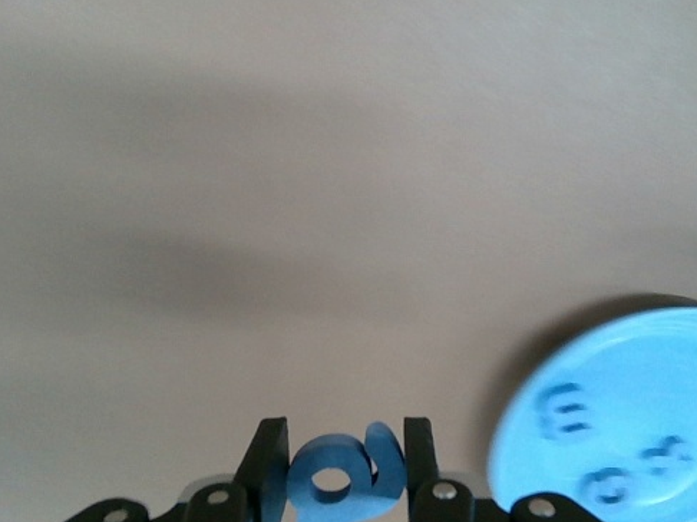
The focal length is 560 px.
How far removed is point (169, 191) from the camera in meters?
0.289

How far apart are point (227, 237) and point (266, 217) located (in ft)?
0.077

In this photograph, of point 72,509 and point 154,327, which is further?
point 72,509

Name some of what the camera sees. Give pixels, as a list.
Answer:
- blue letter (337, 481)

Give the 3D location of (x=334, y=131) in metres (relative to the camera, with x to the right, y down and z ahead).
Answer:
(-0.007, -0.065, 0.277)

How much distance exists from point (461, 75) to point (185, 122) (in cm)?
13.8

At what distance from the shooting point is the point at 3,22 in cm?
26.5

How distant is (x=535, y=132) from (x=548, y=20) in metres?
0.053

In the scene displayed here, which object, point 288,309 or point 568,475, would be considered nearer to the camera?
point 288,309

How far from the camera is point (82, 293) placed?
1.012 ft

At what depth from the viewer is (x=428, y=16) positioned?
0.259 metres

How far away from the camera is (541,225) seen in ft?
0.953

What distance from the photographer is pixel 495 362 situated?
1.038 ft

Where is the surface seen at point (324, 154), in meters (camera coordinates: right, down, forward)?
(-0.012, -0.054, 0.281)

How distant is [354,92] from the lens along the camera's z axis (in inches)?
10.67

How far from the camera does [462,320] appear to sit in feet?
1.013

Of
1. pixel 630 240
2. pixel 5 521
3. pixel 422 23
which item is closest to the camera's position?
pixel 422 23

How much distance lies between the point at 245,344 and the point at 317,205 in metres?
0.090
